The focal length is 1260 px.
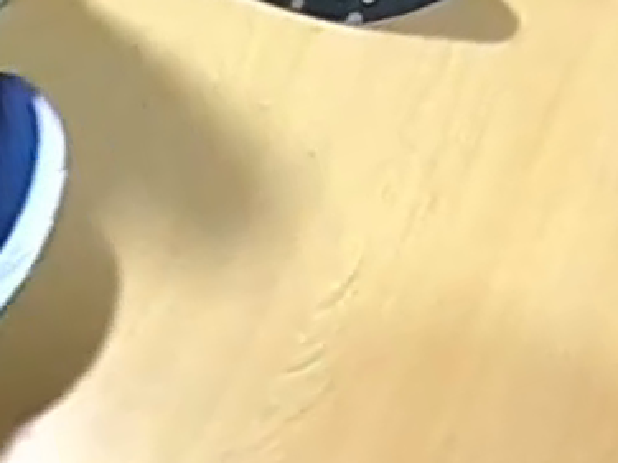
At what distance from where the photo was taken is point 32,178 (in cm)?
57.0

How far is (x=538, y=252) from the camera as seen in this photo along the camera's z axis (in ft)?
2.198

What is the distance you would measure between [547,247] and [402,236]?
0.249 ft

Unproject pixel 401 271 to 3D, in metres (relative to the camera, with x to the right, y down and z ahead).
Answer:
(0.047, 0.020, 0.657)

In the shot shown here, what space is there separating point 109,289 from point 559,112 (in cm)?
26.9

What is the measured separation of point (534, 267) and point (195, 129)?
0.195 metres

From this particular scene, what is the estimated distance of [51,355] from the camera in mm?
617

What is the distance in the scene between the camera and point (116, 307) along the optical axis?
2.073 ft

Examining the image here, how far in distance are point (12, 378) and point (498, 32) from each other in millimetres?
346

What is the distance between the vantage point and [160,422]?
60.2 centimetres

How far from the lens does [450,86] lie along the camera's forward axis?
72.0 centimetres

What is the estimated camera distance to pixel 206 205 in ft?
2.176

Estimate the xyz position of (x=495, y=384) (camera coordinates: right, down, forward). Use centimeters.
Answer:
(9.1, 7.5, 63.6)

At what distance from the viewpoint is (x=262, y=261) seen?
25.71 inches

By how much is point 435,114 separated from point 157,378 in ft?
0.722

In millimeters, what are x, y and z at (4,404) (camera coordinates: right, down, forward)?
(-146, 83, 601)

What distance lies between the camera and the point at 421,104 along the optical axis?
0.710m

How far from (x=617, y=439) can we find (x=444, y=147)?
177 millimetres
